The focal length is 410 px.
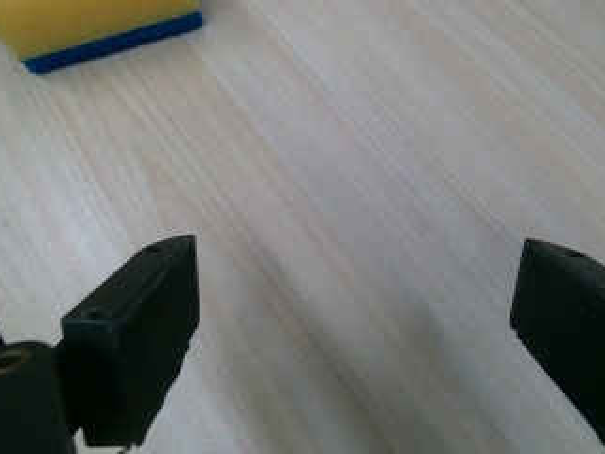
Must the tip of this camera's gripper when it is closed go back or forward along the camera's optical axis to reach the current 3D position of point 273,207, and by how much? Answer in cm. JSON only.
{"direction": "forward", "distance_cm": 3.0}

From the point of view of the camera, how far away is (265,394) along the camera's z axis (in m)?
0.13

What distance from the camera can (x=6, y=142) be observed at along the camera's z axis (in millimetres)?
155

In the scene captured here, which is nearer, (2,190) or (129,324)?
(129,324)

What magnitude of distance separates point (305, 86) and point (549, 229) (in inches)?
3.93

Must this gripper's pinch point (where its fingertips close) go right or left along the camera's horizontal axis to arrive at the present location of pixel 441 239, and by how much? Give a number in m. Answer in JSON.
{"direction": "right", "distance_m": 0.034}

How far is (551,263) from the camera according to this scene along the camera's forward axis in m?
0.08

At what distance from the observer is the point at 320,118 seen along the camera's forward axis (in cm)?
15.1

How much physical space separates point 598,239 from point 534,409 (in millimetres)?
60

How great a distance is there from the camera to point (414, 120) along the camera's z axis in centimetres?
14.8

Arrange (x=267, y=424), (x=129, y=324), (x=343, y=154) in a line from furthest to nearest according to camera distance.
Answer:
(x=343, y=154) > (x=267, y=424) > (x=129, y=324)

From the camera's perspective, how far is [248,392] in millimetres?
126

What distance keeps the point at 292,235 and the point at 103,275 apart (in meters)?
0.07

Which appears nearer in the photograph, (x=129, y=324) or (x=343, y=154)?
(x=129, y=324)

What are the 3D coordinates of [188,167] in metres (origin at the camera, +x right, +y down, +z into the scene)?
(-0.041, -0.021, 0.148)

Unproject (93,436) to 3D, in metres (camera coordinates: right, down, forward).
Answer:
(-0.033, 0.033, 0.066)

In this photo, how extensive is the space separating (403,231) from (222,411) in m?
0.08

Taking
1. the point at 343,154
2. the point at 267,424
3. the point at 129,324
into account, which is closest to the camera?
the point at 129,324

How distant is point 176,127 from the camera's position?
15.3 cm

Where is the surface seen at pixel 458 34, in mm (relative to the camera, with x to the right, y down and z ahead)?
(61, -75, 158)

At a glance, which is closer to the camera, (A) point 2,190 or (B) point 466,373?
(B) point 466,373

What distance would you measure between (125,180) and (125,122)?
0.02m

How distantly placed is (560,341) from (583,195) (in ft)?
0.27

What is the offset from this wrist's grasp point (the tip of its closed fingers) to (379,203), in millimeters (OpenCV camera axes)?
(14, -15, 28)

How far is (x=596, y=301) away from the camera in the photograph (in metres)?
0.07

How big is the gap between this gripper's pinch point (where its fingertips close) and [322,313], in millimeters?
30

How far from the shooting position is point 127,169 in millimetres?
149
